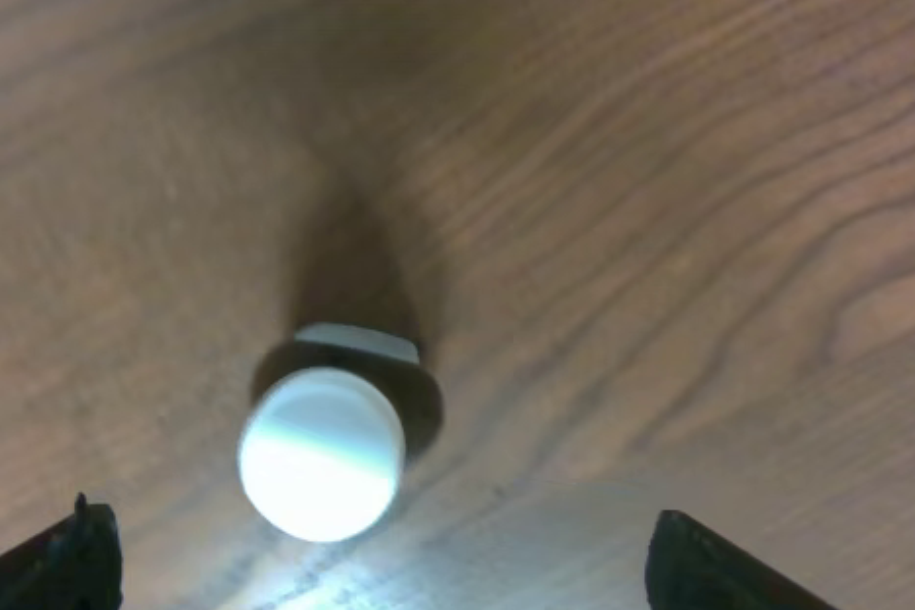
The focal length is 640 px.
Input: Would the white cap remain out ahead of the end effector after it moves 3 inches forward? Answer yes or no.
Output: No.
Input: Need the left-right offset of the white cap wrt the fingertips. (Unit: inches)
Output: 0.4 inches left.
